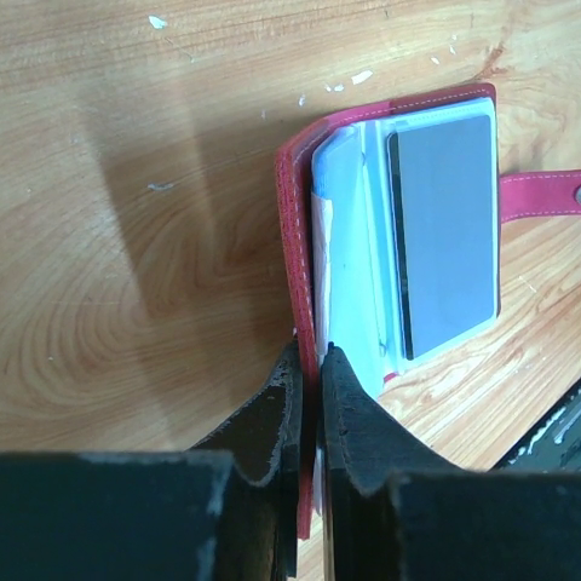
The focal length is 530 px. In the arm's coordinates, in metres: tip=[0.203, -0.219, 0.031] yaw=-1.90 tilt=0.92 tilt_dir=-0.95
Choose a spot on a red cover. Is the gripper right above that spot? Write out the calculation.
Red cover: pixel (535, 194)
Going straight down, the gripper lands at: (265, 337)
Offset right in the image ≈ 0.126 m
Offset up in the image ≈ 0.048 m
Image right, in the arm's axes = (cos(yaw), sin(yaw)) = (cos(-1.90), sin(-1.90)) = (-0.323, -0.946)
Image up, in the arm's axes = (-sin(yaw), cos(yaw)) = (0.946, -0.323)
Move = offset right * image right + offset up * image up = 0.126 * (-0.323, -0.946) + 0.048 * (0.946, -0.323) = (0.005, -0.135) m
Target = tip + move = (0.203, -0.219) + (0.005, -0.135) = (0.208, -0.354) m
Distance to move = sqrt(0.005^2 + (-0.135)^2) = 0.135 m
Lined up (within 0.02 m)? 0.135 >= 0.02, so no
